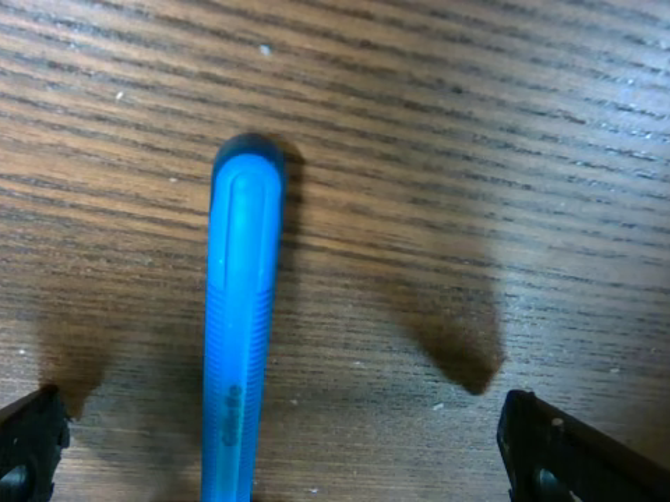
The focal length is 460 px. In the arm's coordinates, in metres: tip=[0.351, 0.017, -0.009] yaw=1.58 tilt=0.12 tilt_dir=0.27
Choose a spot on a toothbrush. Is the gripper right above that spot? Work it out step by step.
Toothbrush: at (250, 169)
Where the gripper would land: (278, 397)
Offset right in the image ≈ -0.003 m
Offset up in the image ≈ 0.058 m
Image right, in the arm's axes = (cos(yaw), sin(yaw)) = (cos(1.58), sin(1.58)) = (-0.009, 1.000)
Image up, in the arm's axes = (-sin(yaw), cos(yaw)) = (-1.000, -0.009)
Move = offset right * image right + offset up * image up = -0.003 * (-0.009, 1.000) + 0.058 * (-1.000, -0.009) = (-0.058, -0.004) m
Target = tip + move = (0.351, 0.017) + (-0.058, -0.004) = (0.293, 0.013) m
Length of the move = sqrt((-0.058)^2 + (-0.004)^2) = 0.058 m
Lined up (within 0.02 m)? 0.058 >= 0.02, so no
